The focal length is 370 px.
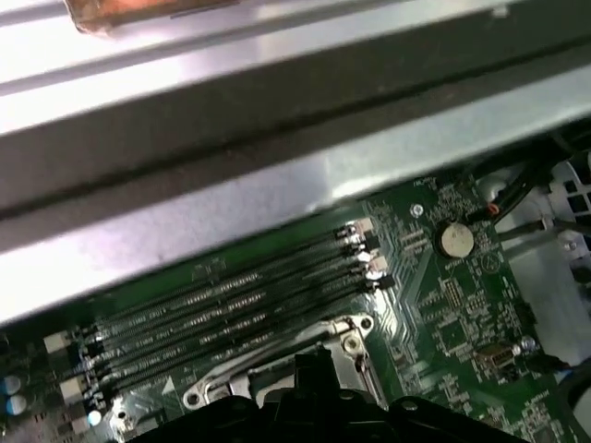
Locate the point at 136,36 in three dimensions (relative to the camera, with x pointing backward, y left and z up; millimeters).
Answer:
(-214, 93, 111)

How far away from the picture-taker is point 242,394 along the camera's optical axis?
0.17 m

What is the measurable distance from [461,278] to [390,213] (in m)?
0.06

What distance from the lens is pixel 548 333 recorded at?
0.23m

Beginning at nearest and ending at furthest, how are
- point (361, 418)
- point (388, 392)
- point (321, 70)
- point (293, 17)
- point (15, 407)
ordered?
point (321, 70) → point (361, 418) → point (15, 407) → point (388, 392) → point (293, 17)

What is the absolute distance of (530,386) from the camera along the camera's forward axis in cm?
20.7

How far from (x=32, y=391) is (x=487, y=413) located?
9.05 inches

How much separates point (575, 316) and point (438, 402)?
118 mm

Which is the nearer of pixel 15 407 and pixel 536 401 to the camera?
pixel 15 407

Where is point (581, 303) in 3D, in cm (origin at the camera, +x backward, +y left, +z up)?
(-23.8, -18.9, -5.1)

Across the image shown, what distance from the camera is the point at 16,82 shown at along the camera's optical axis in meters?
0.20

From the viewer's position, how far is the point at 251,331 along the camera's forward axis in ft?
0.60

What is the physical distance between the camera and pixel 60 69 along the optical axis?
20.4cm

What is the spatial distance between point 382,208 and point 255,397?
0.12m

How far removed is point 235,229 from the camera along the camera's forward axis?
41 mm

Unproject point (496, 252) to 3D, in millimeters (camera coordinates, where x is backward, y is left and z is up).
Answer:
(-214, -119, -16)

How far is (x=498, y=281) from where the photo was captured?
0.696 ft

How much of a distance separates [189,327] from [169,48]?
0.531ft

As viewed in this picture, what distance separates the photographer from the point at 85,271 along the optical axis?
0.124 ft

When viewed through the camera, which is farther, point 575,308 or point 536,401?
point 575,308

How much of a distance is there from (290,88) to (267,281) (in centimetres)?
15.1

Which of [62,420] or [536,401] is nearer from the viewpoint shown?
[62,420]

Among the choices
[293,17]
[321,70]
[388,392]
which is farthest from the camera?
[293,17]
